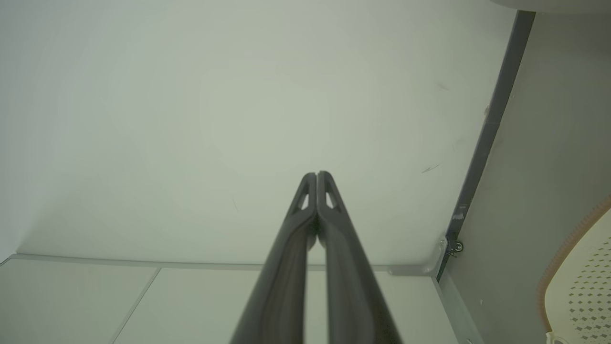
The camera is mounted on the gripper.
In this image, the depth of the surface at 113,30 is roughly 60.0 centimetres.
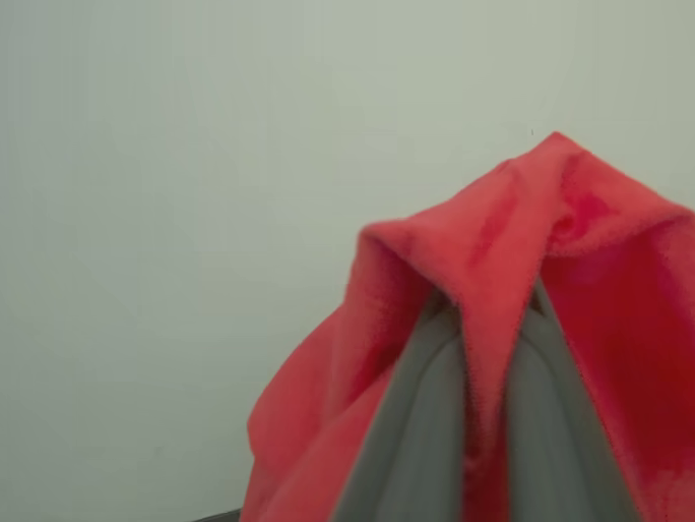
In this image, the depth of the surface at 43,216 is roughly 76.9 centimetres.
